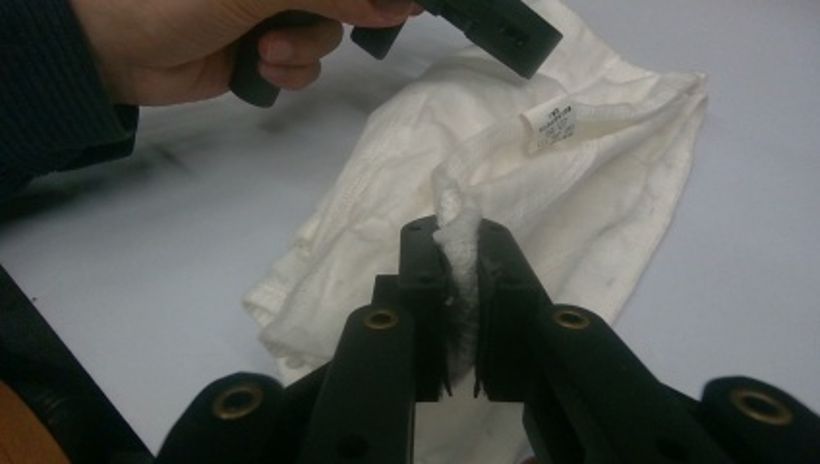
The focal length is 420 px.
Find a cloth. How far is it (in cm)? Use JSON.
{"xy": [556, 136], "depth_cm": 16.6}
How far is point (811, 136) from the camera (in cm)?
23.0
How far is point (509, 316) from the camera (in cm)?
7.7
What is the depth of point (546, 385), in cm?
7.0
